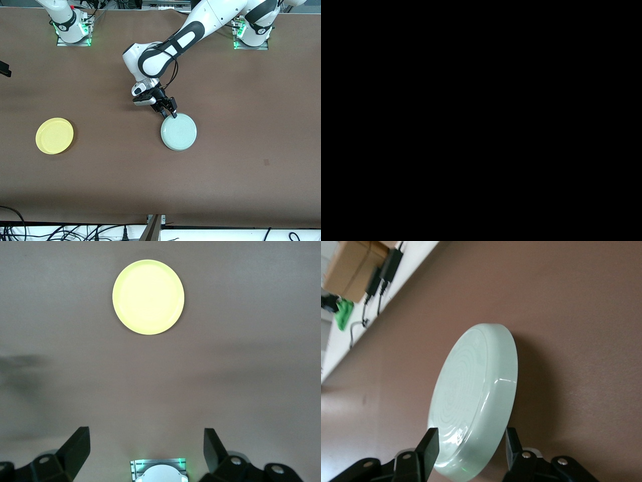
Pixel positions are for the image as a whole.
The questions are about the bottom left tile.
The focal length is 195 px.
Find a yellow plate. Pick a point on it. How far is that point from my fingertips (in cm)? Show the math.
Where the fingertips would meet: pixel (148, 432), depth ~ 16.4 cm
Yellow plate: pixel (148, 296), depth ~ 51.0 cm
Ahead = object depth - fingertip depth = 51.0 - 16.4 = 34.6 cm
Right of the fingertips ~ -2.5 cm
Down from the fingertips ~ -23.3 cm
Straight-line distance = sqrt(ahead**2 + right**2 + down**2) = sqrt(34.6**2 + (-2.5)**2 + (-23.3)**2) = 41.8 cm
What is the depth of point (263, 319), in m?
0.53
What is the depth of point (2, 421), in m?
0.62
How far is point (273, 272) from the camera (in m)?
0.50
